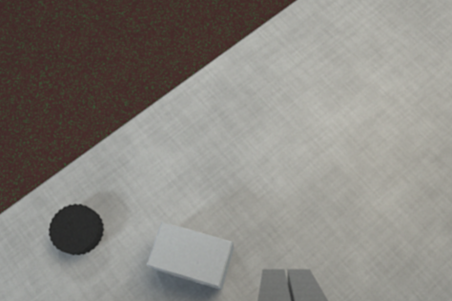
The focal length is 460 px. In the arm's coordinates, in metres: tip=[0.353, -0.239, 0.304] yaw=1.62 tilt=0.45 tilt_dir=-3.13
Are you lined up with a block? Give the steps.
Block: pixel (191, 255)
Spot straight below the gripper: (262, 299)
Gap right in the picture ~ -0.052 m
Gap up in the picture ~ 0.029 m
Picture right, in the arm's axes = (cos(yaw), sin(yaw)) = (cos(1.62), sin(1.62)) = (-0.049, 0.999)
Picture up, in the arm's axes = (-sin(yaw), cos(yaw)) = (-0.999, -0.049)
Move = gap right * picture right + gap up * picture up = -0.052 * (-0.049, 0.999) + 0.029 * (-0.999, -0.049) = (-0.026, -0.053) m
Goal = tip + move = (0.353, -0.239) + (-0.026, -0.053) = (0.327, -0.292) m
Length of the move = sqrt((-0.026)**2 + (-0.053)**2) = 0.059 m
Lined up (within 0.02 m)? 0.059 >= 0.02, so no
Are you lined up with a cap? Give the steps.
Cap: pixel (76, 230)
Spot straight below the gripper: (262, 299)
Gap right in the picture ~ -0.144 m
Gap up in the picture ~ 0.051 m
Picture right, in the arm's axes = (cos(yaw), sin(yaw)) = (cos(1.62), sin(1.62)) = (-0.049, 0.999)
Picture up, in the arm's axes = (-sin(yaw), cos(yaw)) = (-0.999, -0.049)
Move = gap right * picture right + gap up * picture up = -0.144 * (-0.049, 0.999) + 0.051 * (-0.999, -0.049) = (-0.044, -0.146) m
Goal = tip + move = (0.353, -0.239) + (-0.044, -0.146) = (0.309, -0.385) m
Length of the move = sqrt((-0.044)**2 + (-0.146)**2) = 0.152 m
Lined up (within 0.02 m)? 0.152 >= 0.02, so no
